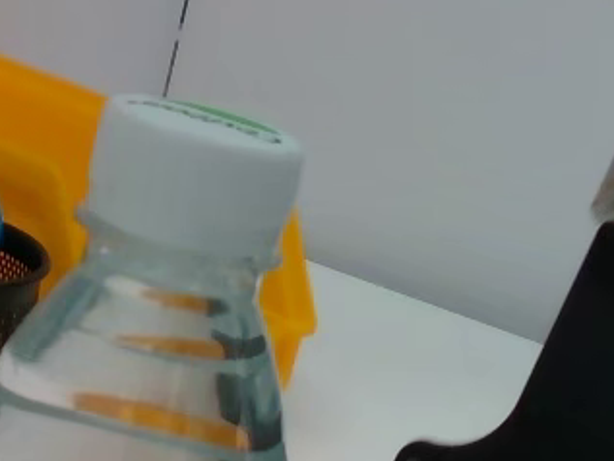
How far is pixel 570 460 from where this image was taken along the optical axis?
243 mm

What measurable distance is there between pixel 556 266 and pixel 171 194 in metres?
0.708

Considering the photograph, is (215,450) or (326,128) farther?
(326,128)

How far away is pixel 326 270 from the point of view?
831 millimetres

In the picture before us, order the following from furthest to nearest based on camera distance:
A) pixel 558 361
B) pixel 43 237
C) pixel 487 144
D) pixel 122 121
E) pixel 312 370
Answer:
1. pixel 487 144
2. pixel 312 370
3. pixel 43 237
4. pixel 558 361
5. pixel 122 121

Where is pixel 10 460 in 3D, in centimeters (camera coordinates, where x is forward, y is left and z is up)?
(17.6, 4.4, -3.4)

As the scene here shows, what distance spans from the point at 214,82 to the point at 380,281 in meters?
0.195

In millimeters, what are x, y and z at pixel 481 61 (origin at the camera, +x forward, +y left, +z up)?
(833, -122, 119)

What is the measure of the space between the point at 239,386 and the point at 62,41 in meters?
0.585

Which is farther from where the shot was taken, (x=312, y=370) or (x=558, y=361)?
(x=312, y=370)

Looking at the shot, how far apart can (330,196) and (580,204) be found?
18.1 cm

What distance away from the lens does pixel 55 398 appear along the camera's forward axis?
0.177 meters

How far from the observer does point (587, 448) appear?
0.794 feet

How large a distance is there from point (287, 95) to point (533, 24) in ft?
0.603

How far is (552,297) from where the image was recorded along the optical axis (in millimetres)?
853

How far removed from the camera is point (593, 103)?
821mm

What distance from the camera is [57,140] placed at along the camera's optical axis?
0.546 metres

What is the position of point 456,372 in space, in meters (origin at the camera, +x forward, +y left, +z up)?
(0.683, -0.087, -0.083)

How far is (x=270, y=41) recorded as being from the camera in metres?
0.871

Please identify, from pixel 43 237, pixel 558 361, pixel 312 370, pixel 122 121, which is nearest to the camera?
pixel 122 121

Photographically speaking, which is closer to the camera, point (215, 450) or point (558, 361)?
point (215, 450)

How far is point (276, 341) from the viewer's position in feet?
1.565

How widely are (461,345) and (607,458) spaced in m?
0.500
